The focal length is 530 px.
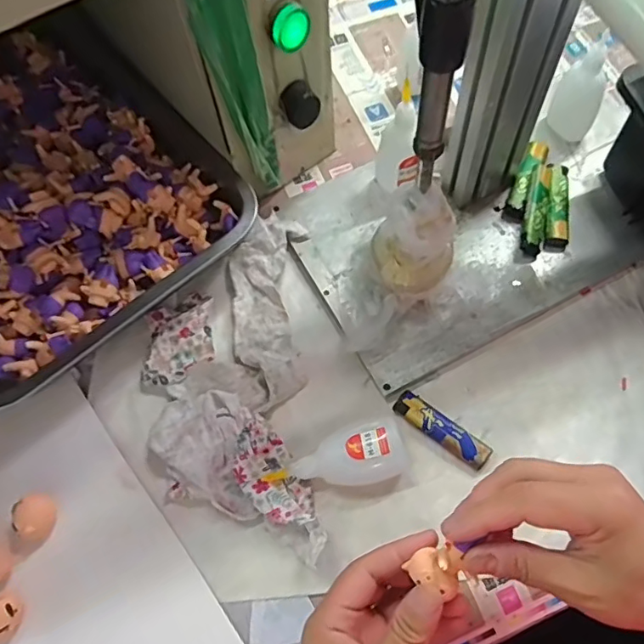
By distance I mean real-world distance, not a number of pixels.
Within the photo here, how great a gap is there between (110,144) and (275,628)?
0.410 metres

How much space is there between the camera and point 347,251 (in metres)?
0.463

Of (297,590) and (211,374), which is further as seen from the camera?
(211,374)

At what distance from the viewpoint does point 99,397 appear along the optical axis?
425 mm

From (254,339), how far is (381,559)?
0.686ft

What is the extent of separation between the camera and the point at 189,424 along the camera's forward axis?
39.6 cm

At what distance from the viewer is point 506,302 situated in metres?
0.432

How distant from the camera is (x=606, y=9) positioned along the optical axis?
0.165 m

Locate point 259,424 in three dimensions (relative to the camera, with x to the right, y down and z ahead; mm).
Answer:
(-44, 78, 395)

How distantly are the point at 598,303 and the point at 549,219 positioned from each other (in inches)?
3.28

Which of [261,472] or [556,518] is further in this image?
[261,472]

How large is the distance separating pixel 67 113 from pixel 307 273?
248 millimetres

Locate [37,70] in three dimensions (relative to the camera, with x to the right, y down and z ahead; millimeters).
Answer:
(-245, -216, 523)

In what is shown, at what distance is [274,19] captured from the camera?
381 mm

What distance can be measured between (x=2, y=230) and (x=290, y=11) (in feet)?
0.834

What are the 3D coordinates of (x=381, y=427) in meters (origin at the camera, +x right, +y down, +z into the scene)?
(0.044, 0.078, 0.374)

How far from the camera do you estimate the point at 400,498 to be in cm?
37.8

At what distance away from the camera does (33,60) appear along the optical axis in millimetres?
520

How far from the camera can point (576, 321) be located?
1.420ft

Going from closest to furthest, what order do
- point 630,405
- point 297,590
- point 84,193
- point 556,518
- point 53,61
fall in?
point 556,518
point 297,590
point 630,405
point 84,193
point 53,61

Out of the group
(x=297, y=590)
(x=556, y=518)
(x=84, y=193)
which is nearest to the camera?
(x=556, y=518)

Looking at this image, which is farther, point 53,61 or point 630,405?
point 53,61

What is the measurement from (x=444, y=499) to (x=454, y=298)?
6.34 inches
